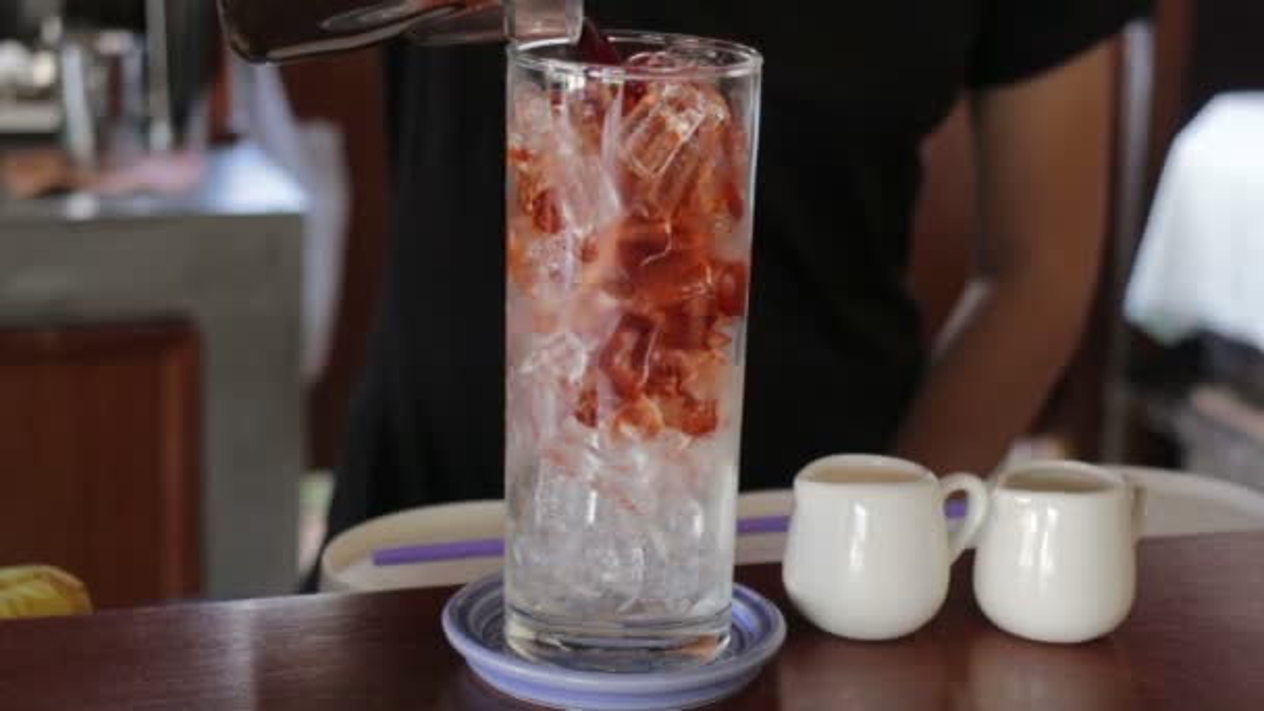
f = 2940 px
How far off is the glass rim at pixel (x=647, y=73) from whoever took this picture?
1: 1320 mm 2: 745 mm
2
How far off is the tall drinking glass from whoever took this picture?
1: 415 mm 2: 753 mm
2
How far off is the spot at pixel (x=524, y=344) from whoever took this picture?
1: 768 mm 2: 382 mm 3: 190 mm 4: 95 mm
1
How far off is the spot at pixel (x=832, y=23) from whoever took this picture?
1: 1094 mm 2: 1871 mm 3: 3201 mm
1
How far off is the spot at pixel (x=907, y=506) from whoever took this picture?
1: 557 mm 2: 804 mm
2
